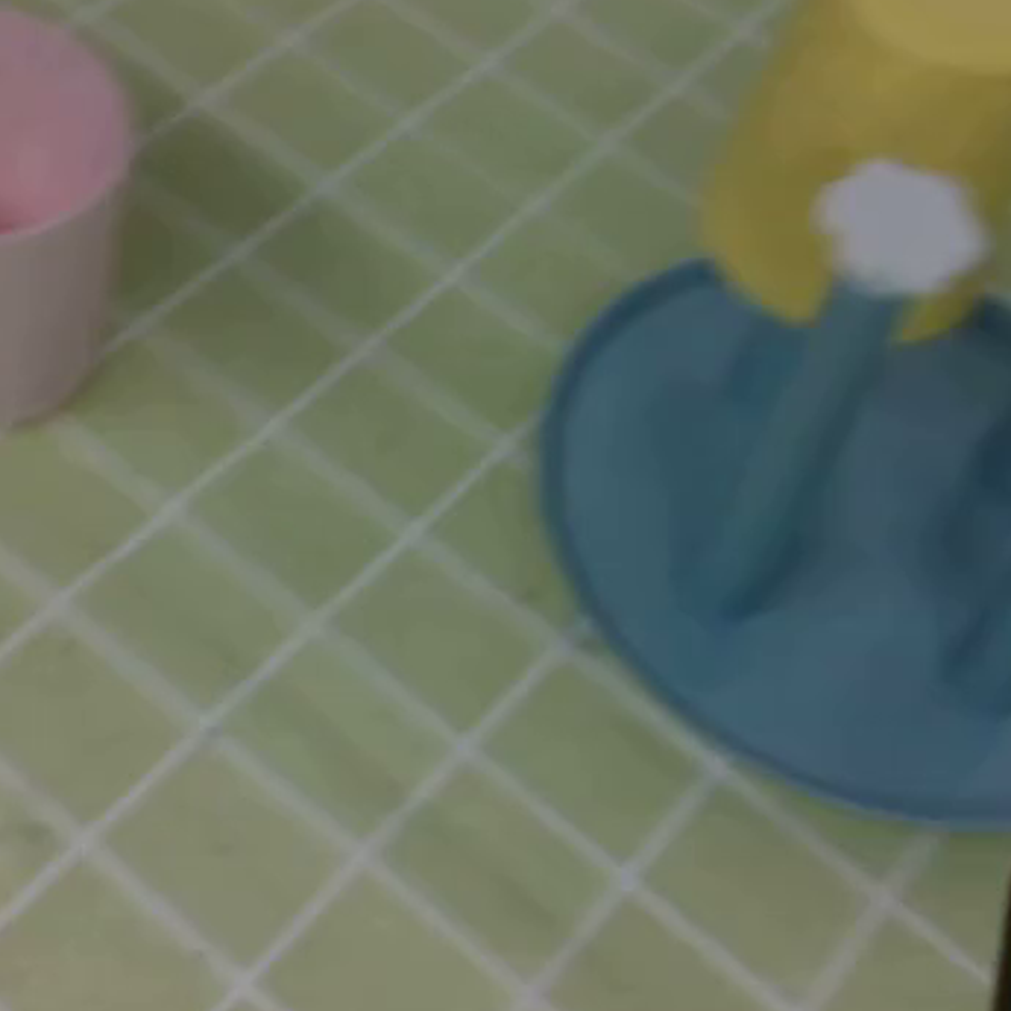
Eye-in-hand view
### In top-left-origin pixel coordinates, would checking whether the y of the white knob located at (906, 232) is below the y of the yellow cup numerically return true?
no

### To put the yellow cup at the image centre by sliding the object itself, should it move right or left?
left

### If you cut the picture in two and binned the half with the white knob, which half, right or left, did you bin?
right

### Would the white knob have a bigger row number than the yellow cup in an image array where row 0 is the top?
yes

